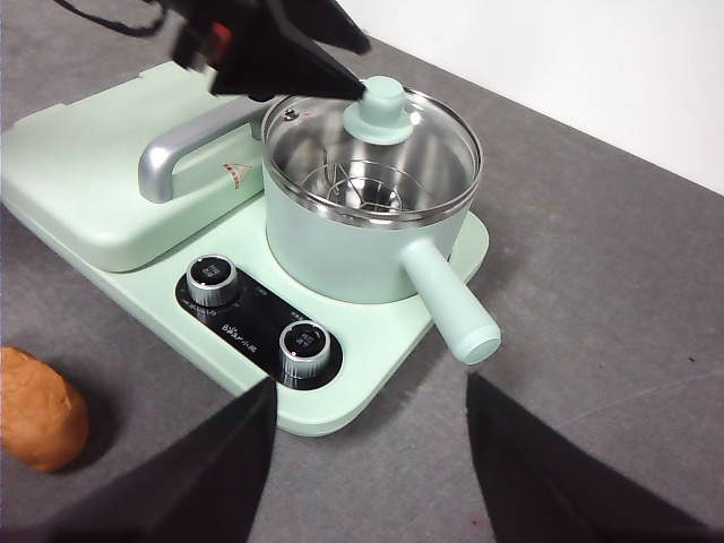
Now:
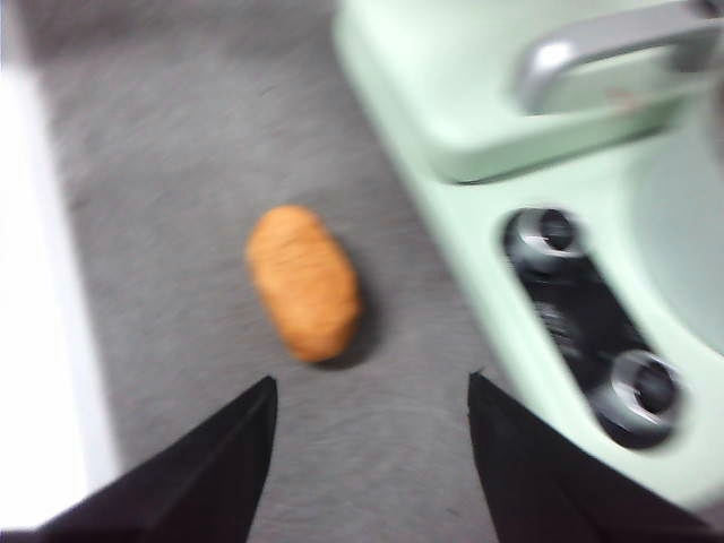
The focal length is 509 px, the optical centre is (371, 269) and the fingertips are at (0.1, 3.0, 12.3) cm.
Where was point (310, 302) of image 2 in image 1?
[28, 414]
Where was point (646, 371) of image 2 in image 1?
[293, 333]
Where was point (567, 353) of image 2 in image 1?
[249, 351]
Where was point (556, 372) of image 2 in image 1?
[250, 367]
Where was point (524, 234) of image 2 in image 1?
[197, 283]
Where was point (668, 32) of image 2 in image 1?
[229, 120]
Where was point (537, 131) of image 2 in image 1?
[178, 210]
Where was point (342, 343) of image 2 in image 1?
[73, 436]
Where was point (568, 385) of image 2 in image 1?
[263, 371]
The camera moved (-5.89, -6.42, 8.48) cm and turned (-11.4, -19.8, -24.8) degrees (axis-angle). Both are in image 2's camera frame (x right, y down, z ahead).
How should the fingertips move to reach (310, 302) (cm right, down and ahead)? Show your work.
Same point in image 1: (28, 414)
Lens distortion: small
Without the rotation = (28, 414) rotated by (11.4, 19.8, 24.8) degrees = (237, 201)
Parallax in y = 201 - 302 = -101 px
Pixels from centre = 201 - 269 = -68 px
Depth = (focal length * move down - pixels from centre * move ahead) / parallax = (509 * (-6.42) - (-68) * 8.48) / (-101) = (-3267.78 - (-576.64)) / (-101) = -2691.14 / (-101) = 26.6 cm
Right of the camera = (x - centre x) * depth / focal length = (310 - 371) * 26.6 / 509 = -3.2 cm
Down from the camera = (y - centre y) * depth / focal length = (302 - 269) * 26.6 / 509 = 1.7 cm
From the fingertips = (right, down, depth) - fingertips = (-3.2, 1.7, 26.6) - (0.1, 3.0, 12.3) = (-3.3, -1.3, 14.3) cm
If I closed now, would that point be between the fingertips? no
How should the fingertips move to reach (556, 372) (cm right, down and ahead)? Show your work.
Same point in image 1: (250, 367)
Lens distortion: small
Without the rotation = (250, 367) rotated by (11.4, 19.8, 24.8) degrees = (417, 245)
Parallax in x = 417 - 556 = -139 px
Pixels from centre = 417 - 371 = 46 px
Depth = (focal length * move right - pixels from centre * move ahead) / parallax = (509 * (-5.89) - 46 * 8.48) / (-139) = (-2998.01 - 390.08) / (-139) = -3388.09 / (-139) = 24.4 cm
Right of the camera = (x - centre x) * depth / focal length = (556 - 371) * 24.4 / 509 = 8.9 cm
Down from the camera = (y - centre y) * depth / focal length = (372 - 269) * 24.4 / 509 = 4.9 cm
From the fingertips = (right, down, depth) - fingertips = (8.9, 4.9, 24.4) - (0.1, 3.0, 12.3) = (8.8, 1.9, 12.1) cm
If I closed now, would that point be between the fingertips? no
